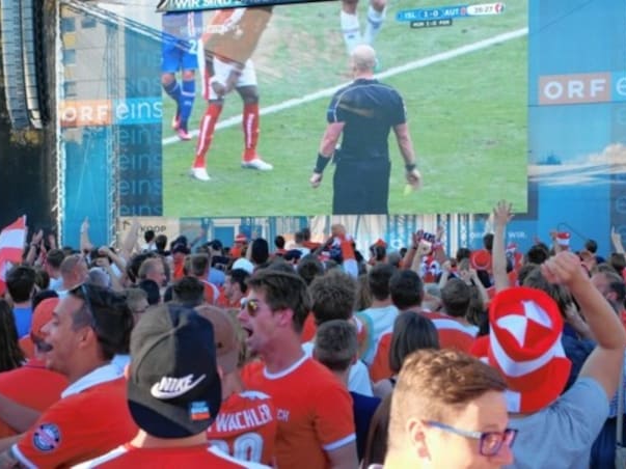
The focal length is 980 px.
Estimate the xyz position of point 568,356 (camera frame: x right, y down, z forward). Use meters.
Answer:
(1.00, 0.48, 3.88)

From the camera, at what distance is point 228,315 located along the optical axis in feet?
9.92

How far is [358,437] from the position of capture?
355cm

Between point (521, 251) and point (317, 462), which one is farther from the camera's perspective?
point (521, 251)

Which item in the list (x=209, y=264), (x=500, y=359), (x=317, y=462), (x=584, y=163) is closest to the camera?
(x=500, y=359)

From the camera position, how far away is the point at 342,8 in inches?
619

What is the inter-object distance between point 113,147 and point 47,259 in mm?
8538

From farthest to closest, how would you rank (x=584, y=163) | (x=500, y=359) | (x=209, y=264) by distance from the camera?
(x=584, y=163)
(x=209, y=264)
(x=500, y=359)

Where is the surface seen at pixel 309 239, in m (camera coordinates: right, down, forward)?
(-0.05, 0.07, 14.85)

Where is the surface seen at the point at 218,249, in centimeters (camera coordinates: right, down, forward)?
(-126, 20, 1312)

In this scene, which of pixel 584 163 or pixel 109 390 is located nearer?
pixel 109 390

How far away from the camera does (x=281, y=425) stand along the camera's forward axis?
125 inches

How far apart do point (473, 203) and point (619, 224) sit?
6.94ft

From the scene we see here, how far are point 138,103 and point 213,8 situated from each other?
230 centimetres

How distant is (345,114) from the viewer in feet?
51.4

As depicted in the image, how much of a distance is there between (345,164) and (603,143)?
3899 mm

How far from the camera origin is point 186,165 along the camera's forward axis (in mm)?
16553

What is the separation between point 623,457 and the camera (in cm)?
395

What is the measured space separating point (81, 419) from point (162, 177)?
1422 cm

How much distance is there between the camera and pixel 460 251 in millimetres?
10461

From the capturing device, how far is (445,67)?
1519 cm

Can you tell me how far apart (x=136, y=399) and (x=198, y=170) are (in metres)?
14.6

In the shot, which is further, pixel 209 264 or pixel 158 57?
pixel 158 57
